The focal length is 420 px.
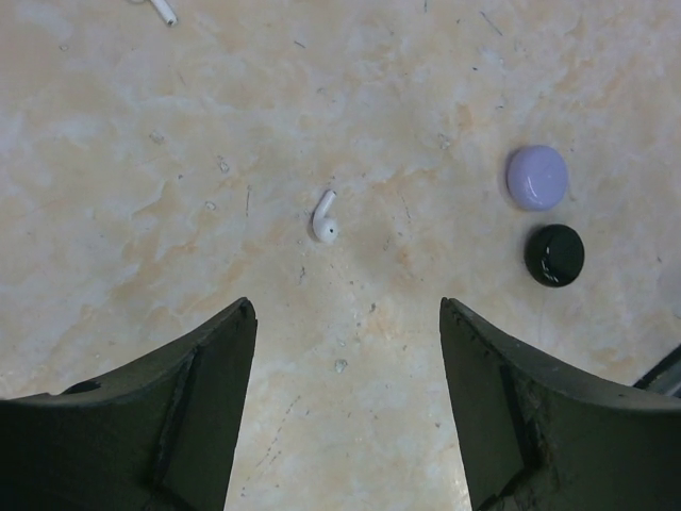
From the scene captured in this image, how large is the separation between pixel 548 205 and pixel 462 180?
0.069 metres

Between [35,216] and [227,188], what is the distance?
0.322ft

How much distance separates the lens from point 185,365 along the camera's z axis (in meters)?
0.089

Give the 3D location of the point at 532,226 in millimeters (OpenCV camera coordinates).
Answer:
(147, -24, 326)

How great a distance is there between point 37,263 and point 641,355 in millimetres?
464

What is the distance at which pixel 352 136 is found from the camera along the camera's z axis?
0.273m

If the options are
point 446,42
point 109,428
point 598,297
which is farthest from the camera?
point 598,297

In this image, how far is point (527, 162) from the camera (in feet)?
0.985

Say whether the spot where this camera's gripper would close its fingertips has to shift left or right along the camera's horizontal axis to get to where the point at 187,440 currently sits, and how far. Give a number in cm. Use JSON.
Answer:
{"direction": "left", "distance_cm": 3.5}

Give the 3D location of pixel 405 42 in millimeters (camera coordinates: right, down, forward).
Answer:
(41, -147, 285)

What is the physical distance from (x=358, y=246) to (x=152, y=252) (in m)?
0.124

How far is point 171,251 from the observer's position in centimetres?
23.6

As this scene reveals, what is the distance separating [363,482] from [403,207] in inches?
7.46

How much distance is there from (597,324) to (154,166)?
0.360 m

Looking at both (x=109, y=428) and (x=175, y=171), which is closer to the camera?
(x=109, y=428)

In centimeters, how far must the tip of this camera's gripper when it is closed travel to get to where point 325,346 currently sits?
12.6

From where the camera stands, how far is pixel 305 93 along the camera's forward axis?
0.857 feet

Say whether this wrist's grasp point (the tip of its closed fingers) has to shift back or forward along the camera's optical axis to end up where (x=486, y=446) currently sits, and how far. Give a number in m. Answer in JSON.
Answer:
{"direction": "back", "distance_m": 0.051}

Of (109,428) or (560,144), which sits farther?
(560,144)

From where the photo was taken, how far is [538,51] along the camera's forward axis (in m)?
0.325

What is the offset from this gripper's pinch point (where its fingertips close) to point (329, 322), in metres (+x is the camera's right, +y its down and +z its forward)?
(-0.012, 0.023, 0.120)

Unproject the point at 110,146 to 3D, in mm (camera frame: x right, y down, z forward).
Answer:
(-128, -60, 224)

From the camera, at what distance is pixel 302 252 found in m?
0.262

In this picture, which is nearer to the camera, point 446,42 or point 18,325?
point 18,325

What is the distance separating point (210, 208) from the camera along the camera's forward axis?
24.3cm

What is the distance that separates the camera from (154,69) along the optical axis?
231mm

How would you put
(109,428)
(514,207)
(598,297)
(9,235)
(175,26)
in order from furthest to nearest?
(598,297)
(514,207)
(175,26)
(9,235)
(109,428)
